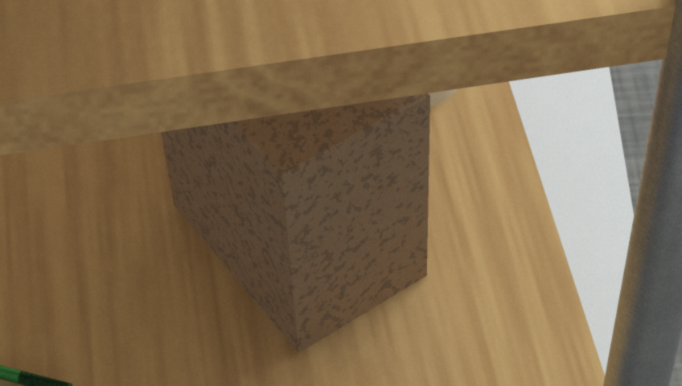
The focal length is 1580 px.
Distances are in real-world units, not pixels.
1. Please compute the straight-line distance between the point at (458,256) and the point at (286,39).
approximately 226 mm
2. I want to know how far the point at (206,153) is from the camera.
approximately 536 mm
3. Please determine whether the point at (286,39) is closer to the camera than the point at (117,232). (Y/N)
Y
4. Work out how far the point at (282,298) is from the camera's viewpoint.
approximately 543 mm
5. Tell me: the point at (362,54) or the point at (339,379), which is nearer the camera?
the point at (362,54)
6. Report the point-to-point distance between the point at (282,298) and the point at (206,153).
approximately 56 mm
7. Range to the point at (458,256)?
approximately 584 mm
